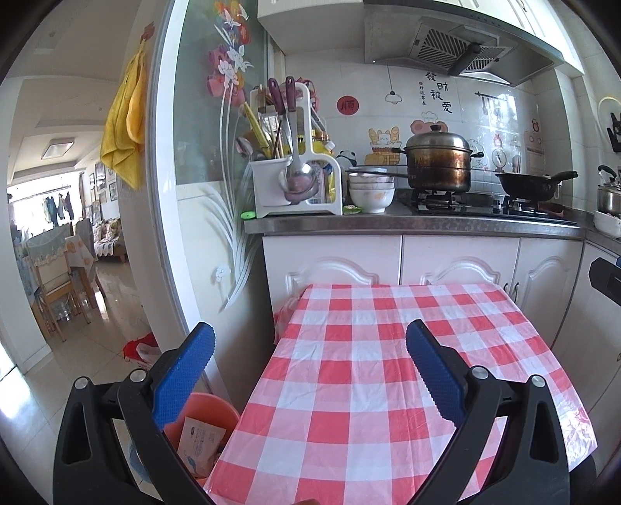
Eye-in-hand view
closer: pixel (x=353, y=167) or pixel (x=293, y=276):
pixel (x=293, y=276)
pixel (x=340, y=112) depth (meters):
0.996
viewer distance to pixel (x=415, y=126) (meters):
0.944
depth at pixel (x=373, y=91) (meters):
0.926
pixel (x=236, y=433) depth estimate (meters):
0.261
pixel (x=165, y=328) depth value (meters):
0.524
